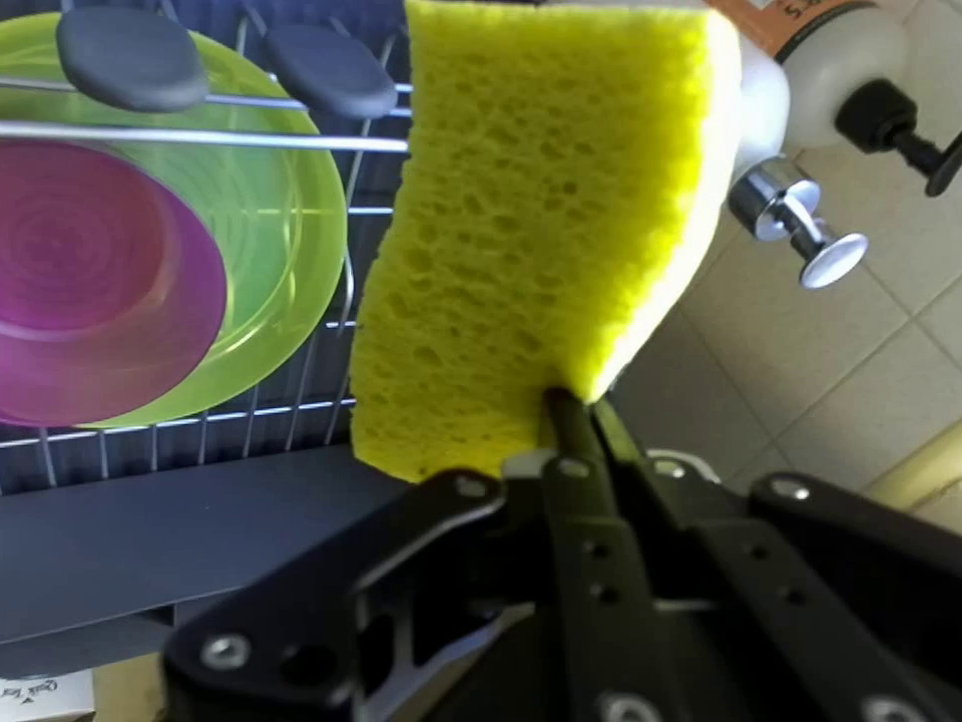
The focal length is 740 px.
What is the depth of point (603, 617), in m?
0.084
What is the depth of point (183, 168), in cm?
30.9
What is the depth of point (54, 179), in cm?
28.8
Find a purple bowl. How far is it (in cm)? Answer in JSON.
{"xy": [46, 291], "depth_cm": 31.0}
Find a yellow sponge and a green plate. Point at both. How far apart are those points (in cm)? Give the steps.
Yellow sponge: at (537, 221), depth: about 14.6 cm
Green plate: at (287, 251), depth: about 36.7 cm
Gap in the image plane: about 10.0 cm
Depth gap = 36.7 - 14.6 = 22.1 cm
Straight-line distance = sqrt(gap in the image plane^2 + depth gap^2) = sqrt(10.0^2 + 22.1^2) = 24.3 cm
